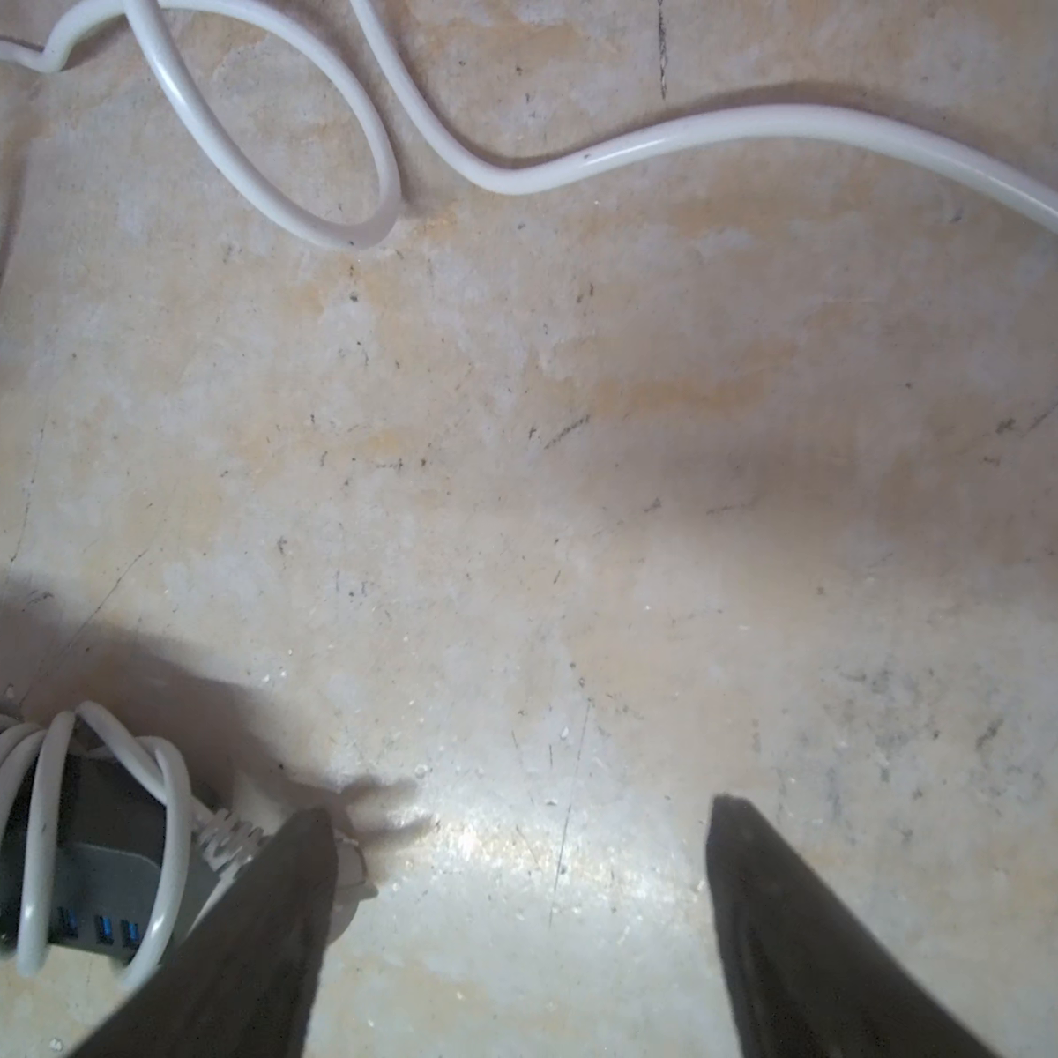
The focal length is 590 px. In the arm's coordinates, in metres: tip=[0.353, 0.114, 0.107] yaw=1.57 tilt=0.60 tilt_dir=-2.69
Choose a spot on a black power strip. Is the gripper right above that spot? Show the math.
Black power strip: at (112, 821)
Where the gripper would land: (606, 713)
Error right in the picture ≈ -0.161 m
Error up in the picture ≈ -0.038 m
Picture right, in the arm's axes = (cos(yaw), sin(yaw)) = (cos(1.57), sin(1.57)) = (0.001, 1.000)
Picture up, in the arm's axes = (-sin(yaw), cos(yaw)) = (-1.000, 0.001)
Move = error right · picture right + error up · picture up = -0.161 · (0.001, 1.000) + (-0.038) · (-1.000, 0.001) = (0.038, -0.161) m
Goal = tip + move = (0.353, 0.114) + (0.038, -0.161) = (0.391, -0.047) m
Distance to move = √(0.038² + (-0.161)²) = 0.165 m
Lined up (within 0.02 m)? 0.165 ≥ 0.02, so no
